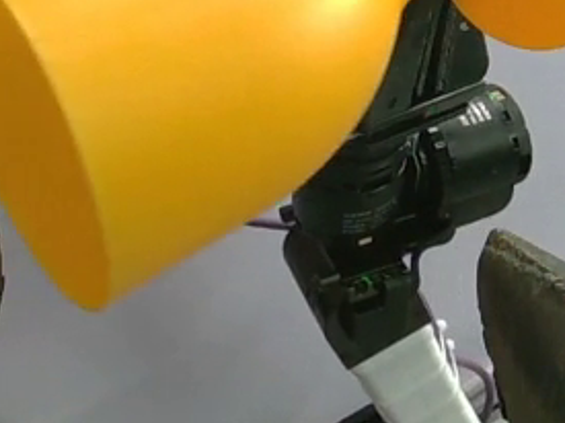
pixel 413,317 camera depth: 461 millimeters.
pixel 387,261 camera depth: 434 millimeters.
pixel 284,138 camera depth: 154 millimeters.
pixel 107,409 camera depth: 891 millimeters.
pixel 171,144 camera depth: 137 millimeters.
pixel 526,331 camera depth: 124 millimeters.
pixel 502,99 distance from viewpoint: 413 millimeters.
